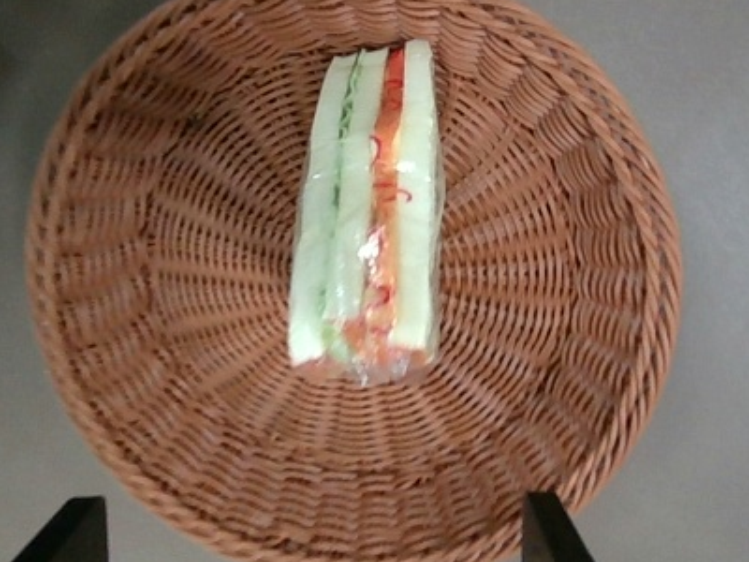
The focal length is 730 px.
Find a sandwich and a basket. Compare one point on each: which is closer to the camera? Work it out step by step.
Sandwich: at (366, 210), depth ≈ 25.5 cm
Basket: at (169, 225), depth ≈ 35.8 cm
Compare the depths: 25.5 < 35.8
Closer to the camera: sandwich
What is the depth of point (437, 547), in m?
0.347
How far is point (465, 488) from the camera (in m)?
0.360
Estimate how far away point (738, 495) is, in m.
0.379
